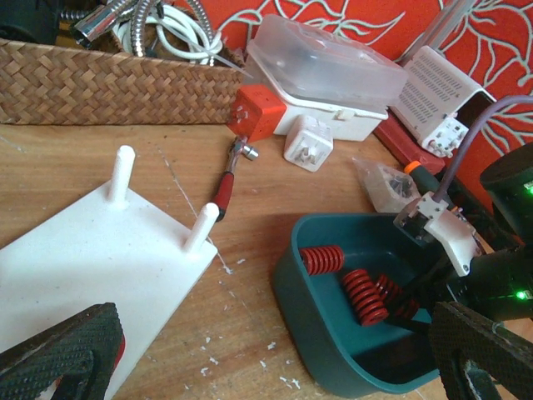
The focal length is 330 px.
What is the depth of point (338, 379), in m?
0.242
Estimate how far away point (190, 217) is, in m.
0.333
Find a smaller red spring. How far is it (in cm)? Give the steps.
Pixel: (321, 258)
Edge pixels: (321, 246), (324, 272)
Apparent size = √((324 - 321)² + (272 - 246)²) = 26 px
Real size ≈ 2.8 cm
Distance from the camera = focal length · real size / apparent size = 330 · 2.8 / 26 = 35.5 cm
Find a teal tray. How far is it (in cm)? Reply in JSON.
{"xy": [322, 337], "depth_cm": 24.3}
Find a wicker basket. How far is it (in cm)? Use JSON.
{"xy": [52, 85], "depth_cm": 29.4}
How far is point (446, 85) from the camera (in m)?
0.631
